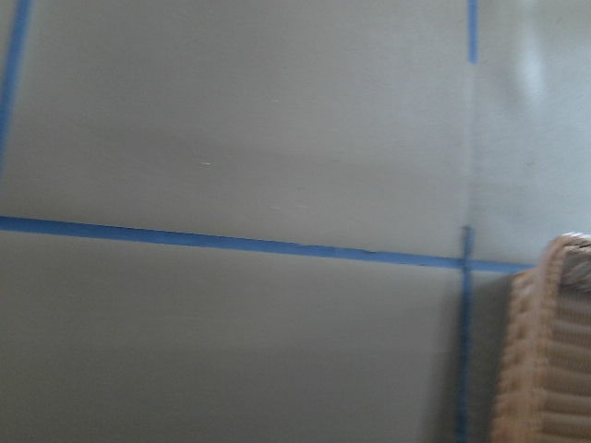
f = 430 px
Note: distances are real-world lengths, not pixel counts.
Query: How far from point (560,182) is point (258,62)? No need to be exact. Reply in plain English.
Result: roughly 15 inches
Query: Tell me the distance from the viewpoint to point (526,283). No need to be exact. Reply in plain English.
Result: Looks like 16 inches.
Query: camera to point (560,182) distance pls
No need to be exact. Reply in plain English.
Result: It's roughly 20 inches from the lens.
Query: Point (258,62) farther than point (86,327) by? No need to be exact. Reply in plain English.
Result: Point (258,62) sits 3 inches further back.
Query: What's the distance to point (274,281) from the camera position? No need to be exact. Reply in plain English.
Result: Depth: 14 inches.
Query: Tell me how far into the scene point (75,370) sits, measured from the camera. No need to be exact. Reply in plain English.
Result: Around 12 inches.
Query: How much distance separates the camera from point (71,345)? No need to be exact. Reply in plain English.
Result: Roughly 12 inches.
